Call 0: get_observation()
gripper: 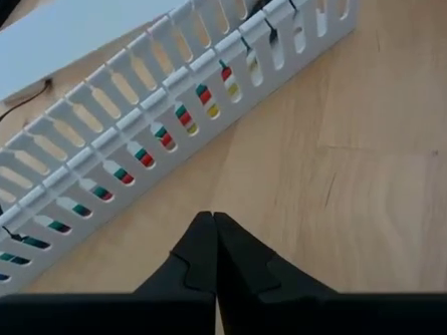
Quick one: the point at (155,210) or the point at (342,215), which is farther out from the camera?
the point at (155,210)
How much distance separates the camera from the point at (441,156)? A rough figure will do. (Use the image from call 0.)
14 cm
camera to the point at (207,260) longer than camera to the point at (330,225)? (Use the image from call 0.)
no
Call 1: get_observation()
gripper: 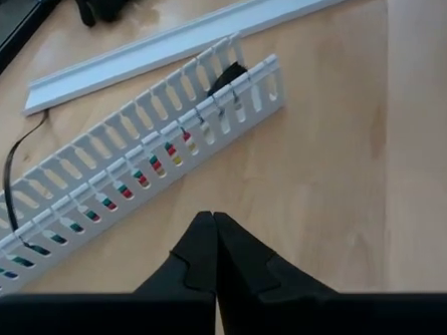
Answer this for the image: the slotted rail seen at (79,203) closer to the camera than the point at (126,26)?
yes
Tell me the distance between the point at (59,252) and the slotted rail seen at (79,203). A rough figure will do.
5 cm
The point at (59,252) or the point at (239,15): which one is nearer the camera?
the point at (59,252)
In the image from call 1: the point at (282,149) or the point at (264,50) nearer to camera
the point at (282,149)
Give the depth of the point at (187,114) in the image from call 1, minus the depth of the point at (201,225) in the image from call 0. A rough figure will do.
11 cm
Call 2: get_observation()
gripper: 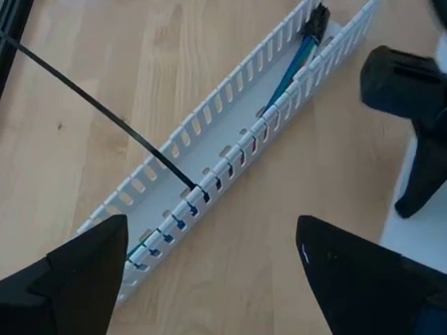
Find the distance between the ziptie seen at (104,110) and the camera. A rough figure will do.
33 cm
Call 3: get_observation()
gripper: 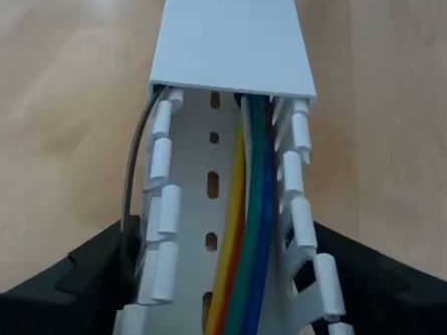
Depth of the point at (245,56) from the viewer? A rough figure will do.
12 cm
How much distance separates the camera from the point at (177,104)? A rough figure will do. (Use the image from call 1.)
27 cm
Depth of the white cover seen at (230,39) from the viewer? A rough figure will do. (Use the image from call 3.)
12 cm
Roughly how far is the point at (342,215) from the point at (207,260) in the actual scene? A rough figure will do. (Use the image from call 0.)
9 cm
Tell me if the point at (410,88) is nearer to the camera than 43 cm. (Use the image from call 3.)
yes
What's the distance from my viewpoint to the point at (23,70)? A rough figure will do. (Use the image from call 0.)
27 cm
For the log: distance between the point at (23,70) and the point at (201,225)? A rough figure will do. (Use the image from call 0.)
27 cm
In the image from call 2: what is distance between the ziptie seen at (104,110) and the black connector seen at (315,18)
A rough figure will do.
23 cm
